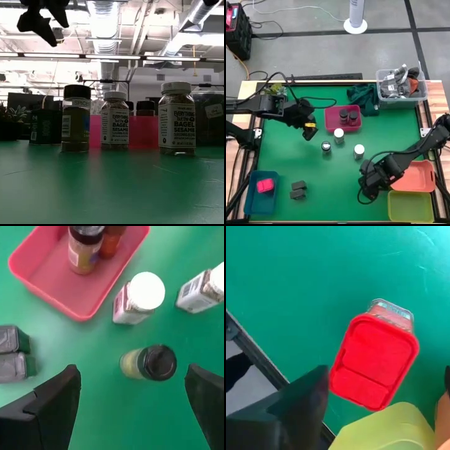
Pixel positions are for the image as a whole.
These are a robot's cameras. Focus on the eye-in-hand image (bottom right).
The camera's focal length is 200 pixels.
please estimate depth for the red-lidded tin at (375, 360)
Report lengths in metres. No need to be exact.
Roughly 0.13 m.
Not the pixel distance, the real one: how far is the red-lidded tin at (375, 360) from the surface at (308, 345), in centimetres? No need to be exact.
Roughly 12 cm.
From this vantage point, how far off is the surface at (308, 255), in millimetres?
Roughly 207 mm.
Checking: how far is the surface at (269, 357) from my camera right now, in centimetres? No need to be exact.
Roughly 26 cm.
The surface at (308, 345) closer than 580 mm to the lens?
Yes.
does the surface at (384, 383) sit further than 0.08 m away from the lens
Yes.
